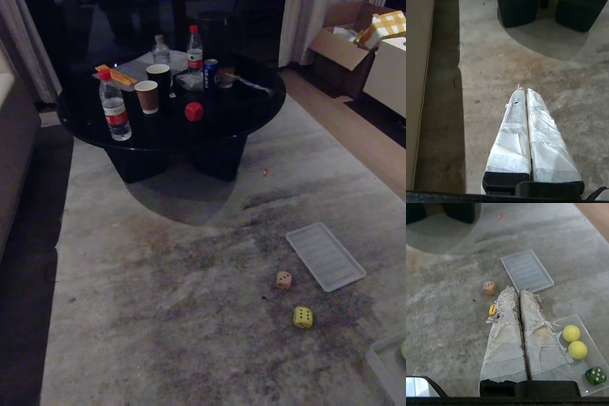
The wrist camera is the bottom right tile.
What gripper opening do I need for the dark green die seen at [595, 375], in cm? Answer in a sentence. From the image, the width of the dark green die seen at [595, 375] is estimated at 6.2 centimeters.
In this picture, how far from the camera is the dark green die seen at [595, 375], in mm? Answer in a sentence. The depth of the dark green die seen at [595, 375] is 611 millimeters.
